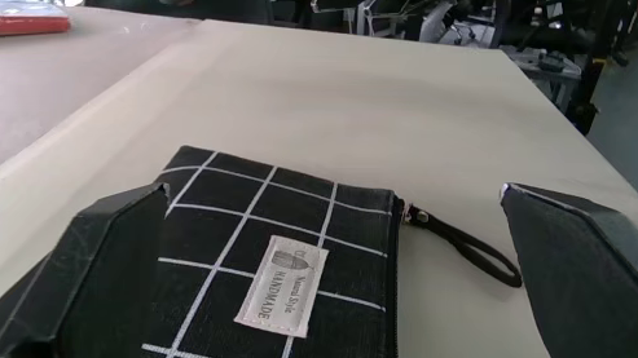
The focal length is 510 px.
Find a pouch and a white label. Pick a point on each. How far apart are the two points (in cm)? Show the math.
Pouch: pixel (232, 308), depth ~ 19.5 cm
White label: pixel (281, 284), depth ~ 20.9 cm
Offset in the image plane ~ 1.9 cm
Depth offset = 20.9 - 19.5 = 1.4 cm
Straight-line distance = sqrt(offset in the image plane**2 + depth offset**2) = sqrt(1.9**2 + 1.4**2) = 2.4 cm
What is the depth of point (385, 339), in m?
0.192
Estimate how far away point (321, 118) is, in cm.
40.5
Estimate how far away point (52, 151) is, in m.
0.321
